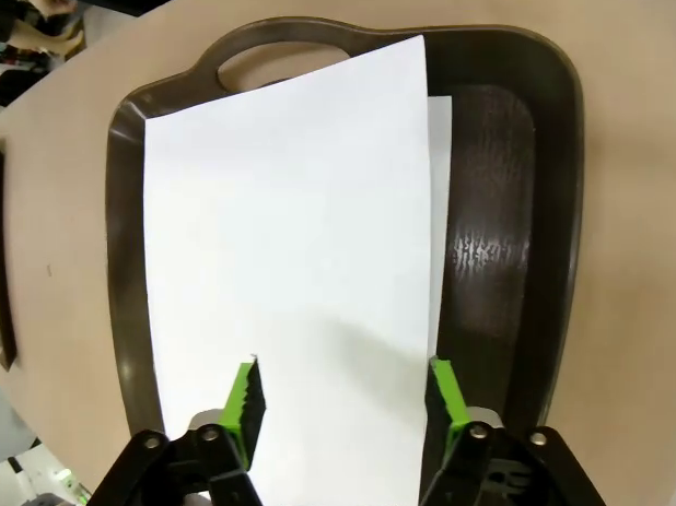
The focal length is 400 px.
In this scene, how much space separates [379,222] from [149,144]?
180 millimetres

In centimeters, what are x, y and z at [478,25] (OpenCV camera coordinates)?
(5.6, -9.1, 13.1)

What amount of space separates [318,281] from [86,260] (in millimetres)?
261

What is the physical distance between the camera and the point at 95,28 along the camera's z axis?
1.73 meters

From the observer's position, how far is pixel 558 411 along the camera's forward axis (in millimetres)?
150

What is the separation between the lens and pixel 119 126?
0.786 feet

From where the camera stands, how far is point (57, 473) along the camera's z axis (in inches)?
25.52

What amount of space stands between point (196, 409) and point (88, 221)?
20.2 cm

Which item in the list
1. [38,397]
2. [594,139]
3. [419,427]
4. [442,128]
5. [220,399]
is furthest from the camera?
[38,397]

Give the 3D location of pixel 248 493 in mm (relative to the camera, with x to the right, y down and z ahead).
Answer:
(-20, 53, 74)

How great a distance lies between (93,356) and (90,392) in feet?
0.20

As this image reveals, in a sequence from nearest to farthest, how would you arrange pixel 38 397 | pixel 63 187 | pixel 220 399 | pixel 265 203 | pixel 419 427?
1. pixel 419 427
2. pixel 265 203
3. pixel 220 399
4. pixel 63 187
5. pixel 38 397

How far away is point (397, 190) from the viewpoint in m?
0.18

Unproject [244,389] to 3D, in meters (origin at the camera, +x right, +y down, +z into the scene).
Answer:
(-0.031, 0.045, 0.121)

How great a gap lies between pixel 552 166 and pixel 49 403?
26.01 inches

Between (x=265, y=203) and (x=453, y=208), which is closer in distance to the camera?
(x=453, y=208)

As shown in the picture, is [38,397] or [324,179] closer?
[324,179]

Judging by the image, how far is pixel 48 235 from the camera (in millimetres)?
367

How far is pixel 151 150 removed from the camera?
251 mm

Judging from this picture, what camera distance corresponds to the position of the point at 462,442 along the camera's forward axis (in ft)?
0.29

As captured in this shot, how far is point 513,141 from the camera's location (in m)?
0.15

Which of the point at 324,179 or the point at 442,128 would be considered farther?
the point at 324,179

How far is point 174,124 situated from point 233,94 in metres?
0.06
